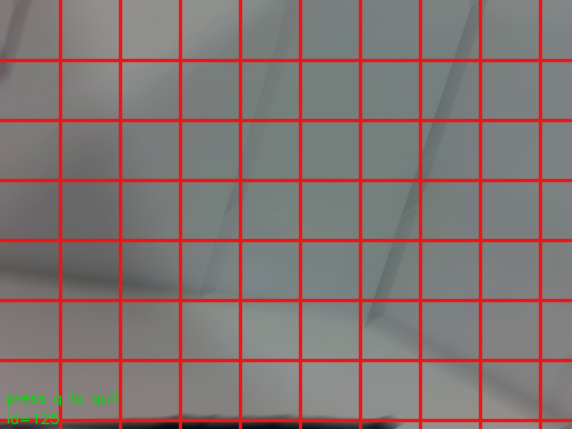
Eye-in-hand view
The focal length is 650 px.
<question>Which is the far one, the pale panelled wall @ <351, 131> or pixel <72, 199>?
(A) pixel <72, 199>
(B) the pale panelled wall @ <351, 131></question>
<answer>B</answer>
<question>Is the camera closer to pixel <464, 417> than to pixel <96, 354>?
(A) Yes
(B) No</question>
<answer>B</answer>
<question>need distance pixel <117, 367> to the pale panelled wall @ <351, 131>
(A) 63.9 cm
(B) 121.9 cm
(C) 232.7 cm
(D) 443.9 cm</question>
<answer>A</answer>
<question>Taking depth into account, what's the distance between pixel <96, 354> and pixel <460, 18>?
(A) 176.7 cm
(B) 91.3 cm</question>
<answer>B</answer>
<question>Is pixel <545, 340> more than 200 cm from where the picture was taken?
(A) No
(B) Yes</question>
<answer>A</answer>
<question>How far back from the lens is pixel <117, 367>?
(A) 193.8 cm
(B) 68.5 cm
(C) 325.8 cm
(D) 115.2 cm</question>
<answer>B</answer>
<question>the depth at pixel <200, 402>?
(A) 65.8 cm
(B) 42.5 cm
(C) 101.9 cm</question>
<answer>A</answer>
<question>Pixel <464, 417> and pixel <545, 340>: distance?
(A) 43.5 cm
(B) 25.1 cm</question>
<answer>B</answer>
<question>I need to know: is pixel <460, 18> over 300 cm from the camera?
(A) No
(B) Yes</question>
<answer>A</answer>
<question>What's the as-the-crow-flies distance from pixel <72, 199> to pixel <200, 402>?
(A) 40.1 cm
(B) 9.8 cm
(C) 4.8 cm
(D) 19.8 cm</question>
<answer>A</answer>
